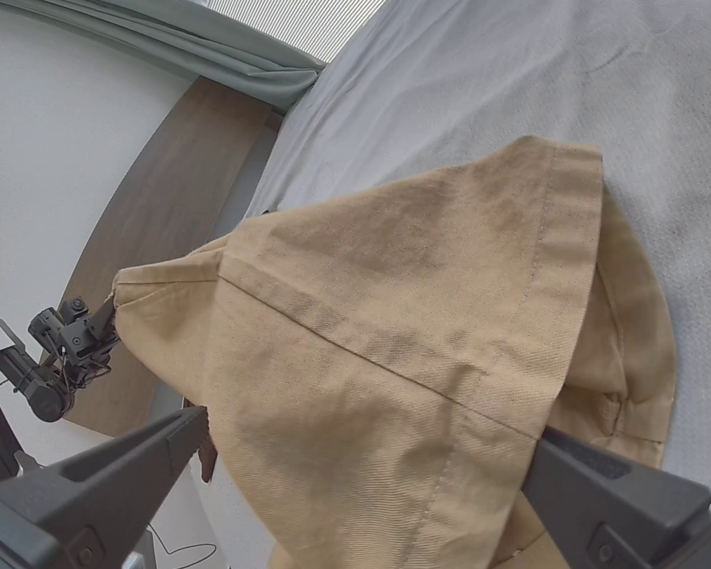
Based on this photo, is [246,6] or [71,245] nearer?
[71,245]

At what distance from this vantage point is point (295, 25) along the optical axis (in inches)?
36.23

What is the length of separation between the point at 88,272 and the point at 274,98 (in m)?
1.021

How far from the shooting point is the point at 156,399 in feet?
2.624

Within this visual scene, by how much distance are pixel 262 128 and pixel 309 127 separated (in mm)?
677

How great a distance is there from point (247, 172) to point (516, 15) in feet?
3.785

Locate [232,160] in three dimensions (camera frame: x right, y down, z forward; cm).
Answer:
(-51.3, -51.1, 110.2)

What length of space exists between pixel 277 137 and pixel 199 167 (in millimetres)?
413

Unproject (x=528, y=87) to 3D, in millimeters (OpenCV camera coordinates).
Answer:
(120, -131, 158)

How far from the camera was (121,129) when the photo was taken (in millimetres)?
889

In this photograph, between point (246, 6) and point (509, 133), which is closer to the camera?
point (509, 133)

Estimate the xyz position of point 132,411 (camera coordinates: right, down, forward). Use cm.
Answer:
(-68.9, 40.9, 74.4)

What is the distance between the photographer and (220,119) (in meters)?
1.100

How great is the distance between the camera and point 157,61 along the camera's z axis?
975 mm

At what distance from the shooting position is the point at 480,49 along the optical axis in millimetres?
216

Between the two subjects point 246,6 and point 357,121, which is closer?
point 357,121

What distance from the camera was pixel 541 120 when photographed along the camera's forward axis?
0.145m

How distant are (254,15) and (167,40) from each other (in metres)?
0.387

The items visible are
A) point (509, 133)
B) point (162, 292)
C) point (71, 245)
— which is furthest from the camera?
point (71, 245)

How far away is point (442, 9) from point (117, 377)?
119.1cm

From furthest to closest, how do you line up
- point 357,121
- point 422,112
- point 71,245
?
point 71,245
point 357,121
point 422,112

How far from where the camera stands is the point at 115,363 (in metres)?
0.742

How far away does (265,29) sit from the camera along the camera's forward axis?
0.929 meters
